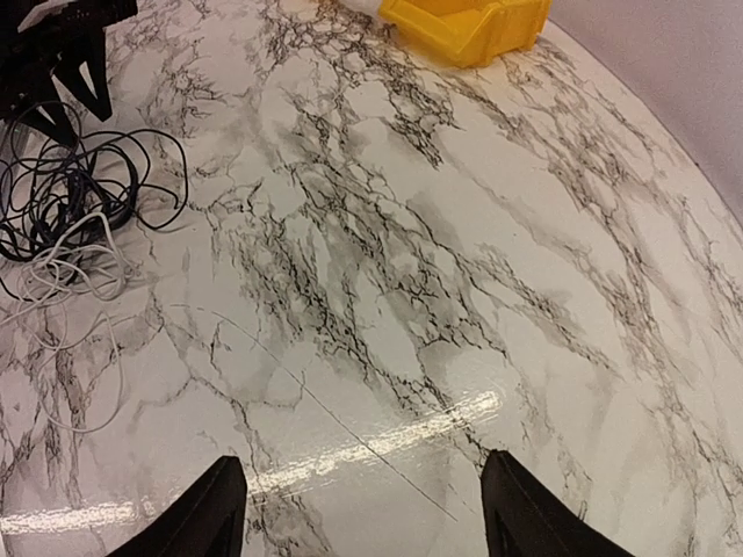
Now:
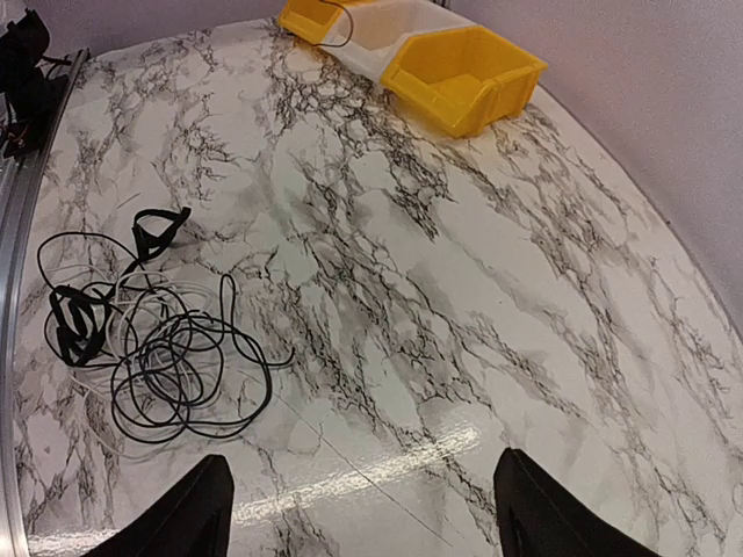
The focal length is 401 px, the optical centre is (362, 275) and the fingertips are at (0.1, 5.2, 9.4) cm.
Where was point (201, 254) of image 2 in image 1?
[180, 192]
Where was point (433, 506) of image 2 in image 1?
[435, 472]
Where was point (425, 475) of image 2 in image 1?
[426, 433]
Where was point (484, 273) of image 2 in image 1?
[496, 202]
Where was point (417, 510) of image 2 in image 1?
[416, 476]
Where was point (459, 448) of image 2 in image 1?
[466, 401]
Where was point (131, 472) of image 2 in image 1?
[97, 429]
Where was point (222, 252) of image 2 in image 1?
[202, 188]
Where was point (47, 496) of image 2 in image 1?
[15, 457]
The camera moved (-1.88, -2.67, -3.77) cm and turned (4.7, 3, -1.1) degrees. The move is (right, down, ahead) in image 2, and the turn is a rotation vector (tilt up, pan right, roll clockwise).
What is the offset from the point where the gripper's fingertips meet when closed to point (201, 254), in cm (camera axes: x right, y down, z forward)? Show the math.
Same point in image 1: (180, 192)
Lens distortion: too large to triangulate
Estimated depth ≈ 31.6 cm
Right of the camera ≈ -13.4 cm
Down from the camera ≈ -1.8 cm
From the fingertips = (right, down, depth) − fingertips = (-13.4, -1.8, 31.6) − (0.1, 5.2, 9.4) = (-13.5, -7.0, 22.2) cm
Between the fingers? no
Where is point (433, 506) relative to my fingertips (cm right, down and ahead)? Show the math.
Same point in image 1: (435, 472)
Lens distortion: too large to triangulate
Estimated depth ≈ 22.7 cm
Right of the camera ≈ 4.6 cm
Down from the camera ≈ 14.9 cm
From the fingertips = (right, down, depth) − fingertips = (4.6, 14.9, 22.7) − (0.1, 5.2, 9.4) = (4.5, 9.7, 13.3) cm
Between the fingers? no
